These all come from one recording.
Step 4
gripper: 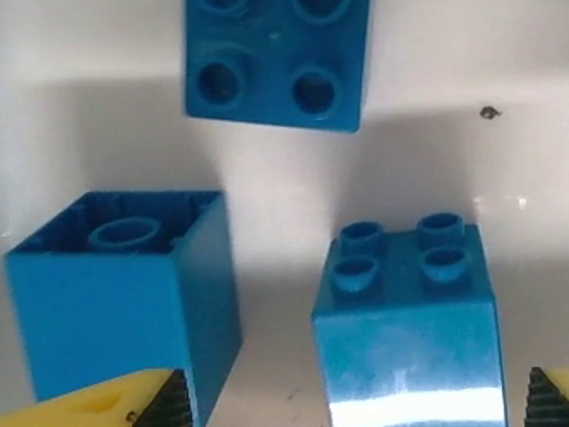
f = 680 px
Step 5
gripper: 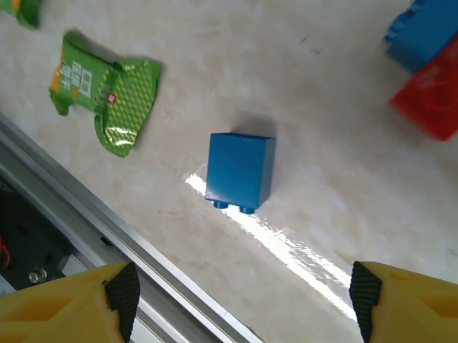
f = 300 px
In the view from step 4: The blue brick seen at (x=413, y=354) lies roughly 2.5cm from the fingertips.
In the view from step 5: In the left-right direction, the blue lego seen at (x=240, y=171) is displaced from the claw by 0.2cm to the left.
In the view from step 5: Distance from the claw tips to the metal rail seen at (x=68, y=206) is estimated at 22.0cm.
